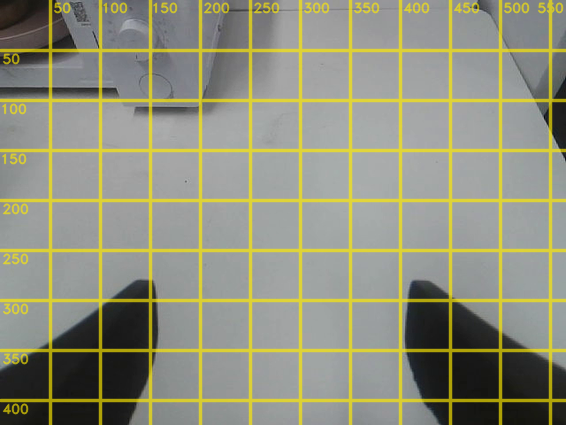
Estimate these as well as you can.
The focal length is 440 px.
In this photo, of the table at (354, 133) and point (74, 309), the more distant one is the table at (354, 133).
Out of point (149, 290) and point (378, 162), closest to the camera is point (149, 290).
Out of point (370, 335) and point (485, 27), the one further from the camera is point (485, 27).
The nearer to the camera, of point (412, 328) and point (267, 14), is point (412, 328).
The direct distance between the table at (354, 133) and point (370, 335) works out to 23.6 centimetres.
